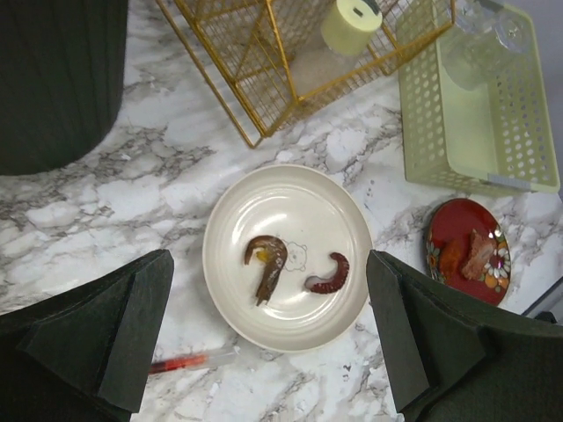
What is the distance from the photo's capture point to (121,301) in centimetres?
10.2

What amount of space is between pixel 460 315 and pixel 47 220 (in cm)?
34.5

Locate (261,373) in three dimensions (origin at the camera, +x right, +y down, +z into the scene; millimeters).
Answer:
(-23, 163, 354)

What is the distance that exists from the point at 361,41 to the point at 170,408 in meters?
0.380

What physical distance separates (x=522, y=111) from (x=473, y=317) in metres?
0.589

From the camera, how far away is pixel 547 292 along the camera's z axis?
55.2 centimetres

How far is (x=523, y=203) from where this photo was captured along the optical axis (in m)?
0.569

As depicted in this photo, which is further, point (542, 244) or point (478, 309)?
point (542, 244)

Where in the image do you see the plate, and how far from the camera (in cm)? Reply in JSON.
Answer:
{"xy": [308, 207], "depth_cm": 41.0}

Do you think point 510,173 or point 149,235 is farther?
point 510,173

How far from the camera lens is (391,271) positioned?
0.117 meters

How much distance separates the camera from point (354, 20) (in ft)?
0.979

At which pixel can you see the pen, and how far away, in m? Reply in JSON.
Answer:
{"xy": [180, 360], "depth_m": 0.321}

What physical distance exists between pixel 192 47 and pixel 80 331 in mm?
390

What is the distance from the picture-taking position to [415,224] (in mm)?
471

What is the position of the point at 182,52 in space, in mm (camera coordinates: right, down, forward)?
(-117, -187, 392)

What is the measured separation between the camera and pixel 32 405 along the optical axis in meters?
0.068

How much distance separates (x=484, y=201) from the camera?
0.533 meters

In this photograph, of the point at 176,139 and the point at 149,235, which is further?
the point at 176,139
